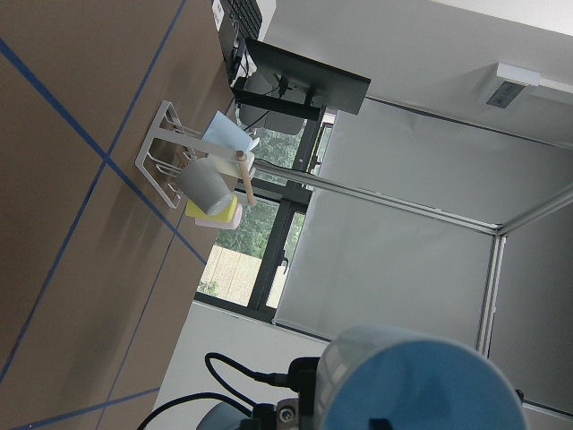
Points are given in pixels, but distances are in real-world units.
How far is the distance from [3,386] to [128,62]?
466 mm

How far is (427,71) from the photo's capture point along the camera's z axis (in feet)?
8.59

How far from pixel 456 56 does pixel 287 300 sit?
178.8 centimetres

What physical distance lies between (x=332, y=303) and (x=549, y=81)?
1824 mm

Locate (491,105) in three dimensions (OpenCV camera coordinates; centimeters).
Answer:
(127.8, -69.9, 259.2)

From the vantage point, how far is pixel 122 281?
0.79 meters

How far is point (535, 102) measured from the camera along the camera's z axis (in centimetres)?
258.3

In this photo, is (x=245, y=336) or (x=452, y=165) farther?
(x=452, y=165)

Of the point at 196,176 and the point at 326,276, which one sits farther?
the point at 326,276

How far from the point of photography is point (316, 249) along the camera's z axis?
274.4cm

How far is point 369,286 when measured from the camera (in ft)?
8.81

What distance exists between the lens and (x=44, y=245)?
1.749 ft

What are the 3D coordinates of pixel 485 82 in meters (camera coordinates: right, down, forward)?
(1.221, -0.827, 2.555)

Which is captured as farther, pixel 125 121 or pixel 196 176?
pixel 196 176

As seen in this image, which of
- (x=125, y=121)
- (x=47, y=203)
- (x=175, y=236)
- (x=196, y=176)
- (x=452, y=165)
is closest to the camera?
(x=47, y=203)

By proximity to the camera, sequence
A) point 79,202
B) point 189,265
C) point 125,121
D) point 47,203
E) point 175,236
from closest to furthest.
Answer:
point 47,203
point 79,202
point 125,121
point 175,236
point 189,265

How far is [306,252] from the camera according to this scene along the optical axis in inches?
107.90

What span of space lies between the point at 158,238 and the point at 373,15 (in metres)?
2.00

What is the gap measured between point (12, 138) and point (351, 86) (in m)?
0.80

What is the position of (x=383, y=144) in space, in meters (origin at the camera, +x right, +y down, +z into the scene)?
(0.692, -0.520, 2.982)

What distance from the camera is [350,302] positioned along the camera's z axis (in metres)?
2.67

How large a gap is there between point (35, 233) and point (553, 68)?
2665 millimetres

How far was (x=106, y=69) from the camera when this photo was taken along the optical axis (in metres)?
0.55
